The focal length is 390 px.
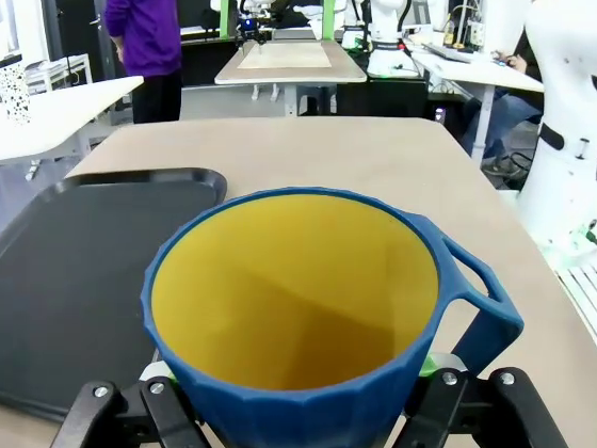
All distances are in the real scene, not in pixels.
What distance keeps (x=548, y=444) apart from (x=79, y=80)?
4.470 meters

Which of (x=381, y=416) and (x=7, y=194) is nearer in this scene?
(x=381, y=416)

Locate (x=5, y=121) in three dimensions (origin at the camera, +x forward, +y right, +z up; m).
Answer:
(0.871, -0.859, 0.299)

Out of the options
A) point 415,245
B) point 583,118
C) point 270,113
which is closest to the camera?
point 415,245

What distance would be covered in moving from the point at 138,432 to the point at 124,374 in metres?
0.165

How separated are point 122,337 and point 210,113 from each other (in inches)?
133.00

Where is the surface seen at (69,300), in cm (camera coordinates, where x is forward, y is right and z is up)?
(29.1, -19.9, -6.7)

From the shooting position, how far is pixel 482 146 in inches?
66.94

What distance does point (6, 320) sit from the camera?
0.867ft

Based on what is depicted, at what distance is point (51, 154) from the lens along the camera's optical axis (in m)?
0.697

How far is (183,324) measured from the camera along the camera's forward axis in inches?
4.42

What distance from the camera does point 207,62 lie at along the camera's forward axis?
3.876 m

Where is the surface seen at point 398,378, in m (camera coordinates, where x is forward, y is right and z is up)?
(0.077, 0.021, -0.033)

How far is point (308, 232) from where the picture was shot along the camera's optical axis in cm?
13.2

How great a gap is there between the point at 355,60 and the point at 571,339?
182.4 cm

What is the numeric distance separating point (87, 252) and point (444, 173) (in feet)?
1.425

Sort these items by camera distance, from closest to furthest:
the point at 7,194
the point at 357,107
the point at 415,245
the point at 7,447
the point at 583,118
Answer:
the point at 415,245, the point at 7,447, the point at 583,118, the point at 357,107, the point at 7,194

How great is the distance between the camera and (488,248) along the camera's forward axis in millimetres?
346

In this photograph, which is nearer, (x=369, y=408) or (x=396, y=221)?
(x=369, y=408)

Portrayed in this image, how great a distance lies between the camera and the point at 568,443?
0.175 metres

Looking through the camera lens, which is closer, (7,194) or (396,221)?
(396,221)

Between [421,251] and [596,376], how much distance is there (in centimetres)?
24.1

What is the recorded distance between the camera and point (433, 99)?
232.2cm
